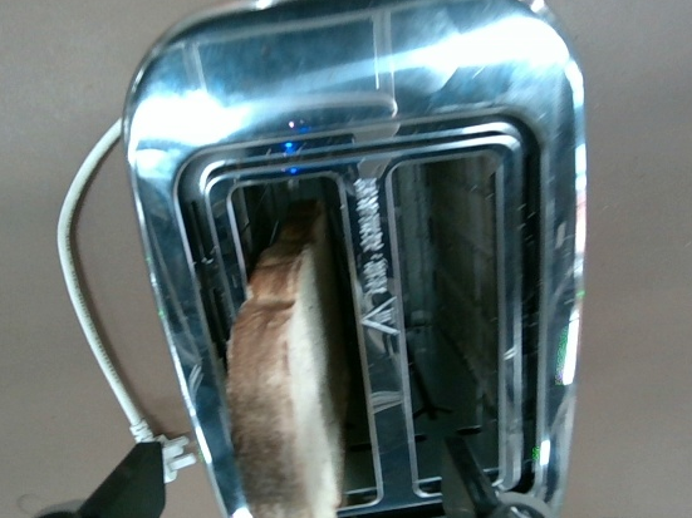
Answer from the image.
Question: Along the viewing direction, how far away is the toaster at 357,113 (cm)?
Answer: Approx. 14.7 centimeters

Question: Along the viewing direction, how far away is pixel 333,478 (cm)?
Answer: Approx. 17.3 centimeters

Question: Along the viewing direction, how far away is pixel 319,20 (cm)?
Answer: Approx. 14.0 centimeters

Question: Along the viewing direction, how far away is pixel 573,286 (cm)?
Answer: Approx. 17.4 centimeters

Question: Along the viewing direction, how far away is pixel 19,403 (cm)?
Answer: Approx. 37.0 centimeters

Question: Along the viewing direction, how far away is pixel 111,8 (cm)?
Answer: Approx. 29.2 centimeters

